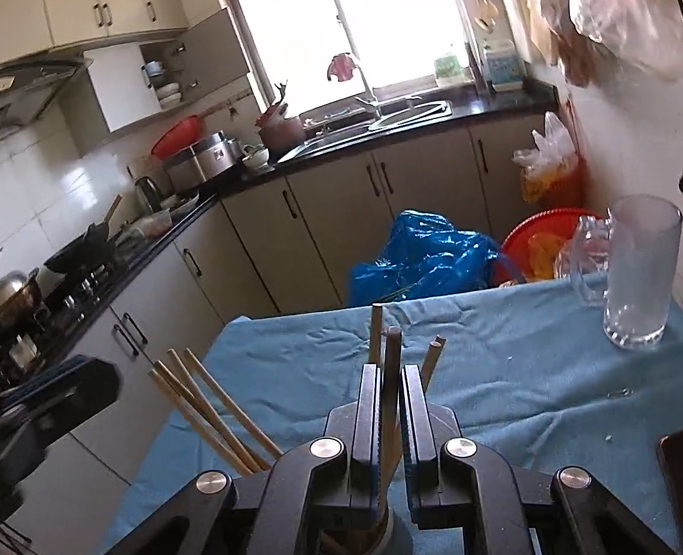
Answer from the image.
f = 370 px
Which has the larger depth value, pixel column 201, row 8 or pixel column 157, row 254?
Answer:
pixel column 201, row 8
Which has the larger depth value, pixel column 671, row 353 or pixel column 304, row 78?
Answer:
pixel column 304, row 78
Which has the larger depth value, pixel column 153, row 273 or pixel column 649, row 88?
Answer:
pixel column 153, row 273
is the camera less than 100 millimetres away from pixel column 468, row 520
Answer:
yes
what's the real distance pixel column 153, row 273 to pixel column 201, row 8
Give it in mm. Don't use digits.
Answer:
one thousand five hundred seventeen millimetres
